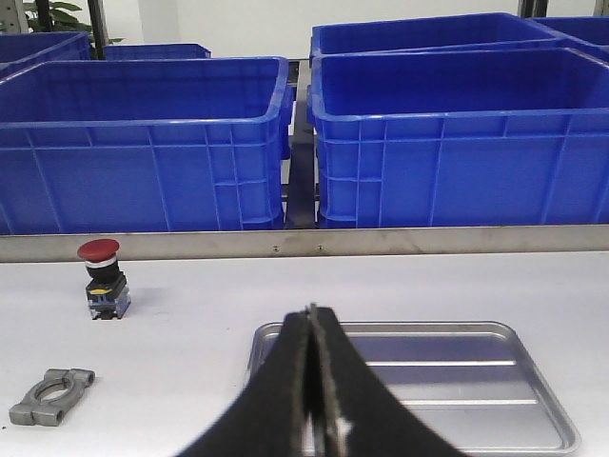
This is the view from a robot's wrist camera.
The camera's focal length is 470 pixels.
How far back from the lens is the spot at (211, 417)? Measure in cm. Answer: About 35.5 centimetres from the camera.
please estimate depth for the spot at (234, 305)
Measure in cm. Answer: I'd estimate 49.4 centimetres.
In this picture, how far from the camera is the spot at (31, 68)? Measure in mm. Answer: Approximately 761 millimetres.
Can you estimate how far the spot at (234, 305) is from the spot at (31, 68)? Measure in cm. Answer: Around 56.0 centimetres.
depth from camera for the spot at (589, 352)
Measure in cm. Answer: 40.8 centimetres.
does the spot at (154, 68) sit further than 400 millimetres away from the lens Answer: Yes
